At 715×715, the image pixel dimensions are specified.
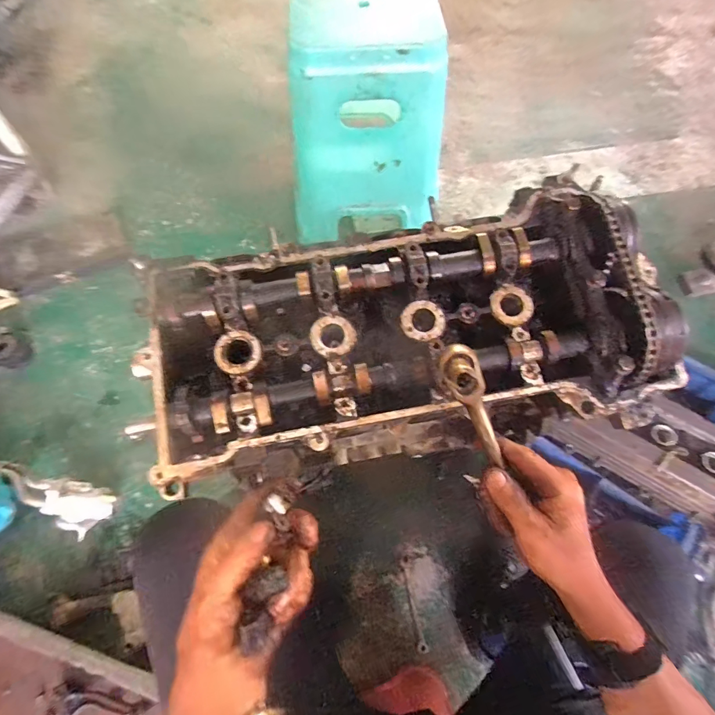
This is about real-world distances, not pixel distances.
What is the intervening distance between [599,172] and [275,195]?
951mm

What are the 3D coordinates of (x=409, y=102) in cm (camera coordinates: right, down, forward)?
(10.3, -48.6, 77.6)

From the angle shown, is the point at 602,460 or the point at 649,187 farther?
the point at 649,187

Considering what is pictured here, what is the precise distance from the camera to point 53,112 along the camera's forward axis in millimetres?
1344

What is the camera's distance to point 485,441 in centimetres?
31.8

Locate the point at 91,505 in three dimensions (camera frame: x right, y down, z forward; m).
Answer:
(-0.502, 0.284, 0.770)

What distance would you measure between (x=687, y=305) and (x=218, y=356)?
119.7cm

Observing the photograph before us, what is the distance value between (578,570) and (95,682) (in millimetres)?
795

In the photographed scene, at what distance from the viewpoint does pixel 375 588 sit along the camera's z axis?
74.1 centimetres

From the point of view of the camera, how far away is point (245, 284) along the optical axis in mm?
366

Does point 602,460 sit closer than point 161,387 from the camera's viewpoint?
No

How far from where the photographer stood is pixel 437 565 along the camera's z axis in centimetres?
75.1

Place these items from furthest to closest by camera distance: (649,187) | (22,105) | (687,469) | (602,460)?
(22,105) → (649,187) → (602,460) → (687,469)

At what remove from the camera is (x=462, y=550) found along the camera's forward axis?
761mm

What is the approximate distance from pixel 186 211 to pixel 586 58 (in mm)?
1645

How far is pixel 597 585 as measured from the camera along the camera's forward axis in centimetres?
30.6

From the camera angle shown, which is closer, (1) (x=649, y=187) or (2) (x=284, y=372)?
(2) (x=284, y=372)

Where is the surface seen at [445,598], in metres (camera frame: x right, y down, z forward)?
(0.165, 0.450, 0.723)

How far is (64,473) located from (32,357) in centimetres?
28.3

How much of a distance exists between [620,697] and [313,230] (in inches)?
36.93

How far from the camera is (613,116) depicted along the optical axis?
4.448ft

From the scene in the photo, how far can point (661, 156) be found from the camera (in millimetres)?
1284

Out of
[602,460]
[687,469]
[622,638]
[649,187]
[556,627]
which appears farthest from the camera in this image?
[649,187]
